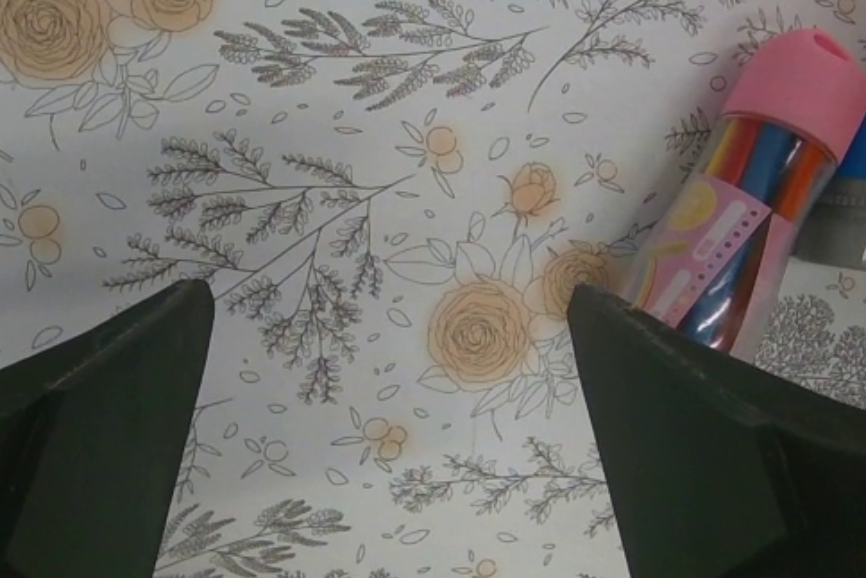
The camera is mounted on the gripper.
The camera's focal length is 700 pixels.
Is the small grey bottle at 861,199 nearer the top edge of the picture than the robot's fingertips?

yes

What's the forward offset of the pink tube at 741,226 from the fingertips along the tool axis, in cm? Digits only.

6.1

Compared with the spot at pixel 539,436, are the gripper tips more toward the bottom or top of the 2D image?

top

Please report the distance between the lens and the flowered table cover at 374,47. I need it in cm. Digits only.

24.4

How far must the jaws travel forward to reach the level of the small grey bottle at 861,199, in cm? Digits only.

8.4

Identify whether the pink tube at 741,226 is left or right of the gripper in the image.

right

